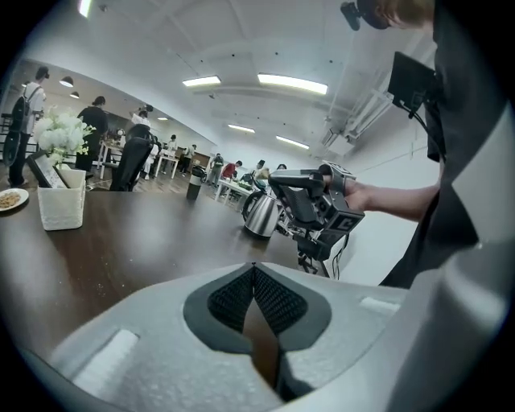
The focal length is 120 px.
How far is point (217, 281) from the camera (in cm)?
7.5
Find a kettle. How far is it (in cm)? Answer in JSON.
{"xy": [261, 219], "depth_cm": 56.9}
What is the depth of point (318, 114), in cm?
261.5
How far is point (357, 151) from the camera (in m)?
2.442
